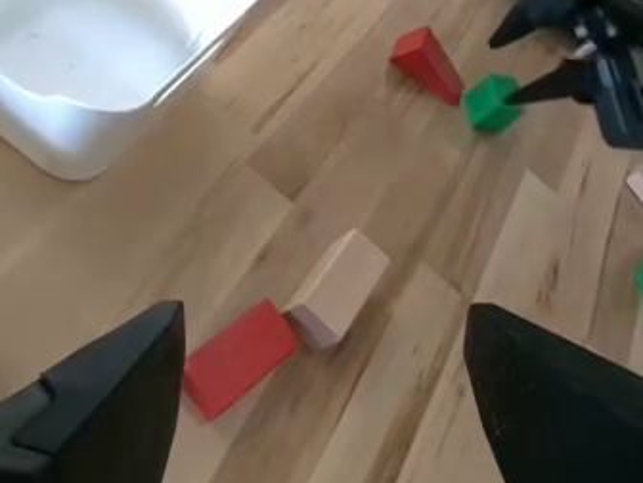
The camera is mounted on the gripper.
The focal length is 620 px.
**Question:** Operator check: the red block seen at (238, 355) left or right of TCP?
**Answer:** Left, judging by the image.

**Question:** What's the along-axis gap between the gripper tips and the red block seen at (238, 355)?
**Answer:** 17.2 centimetres ahead.

**Question:** Tell me the gap between the fingertips and the wood block seen at (333, 288).
**Answer:** 22.2 centimetres away.

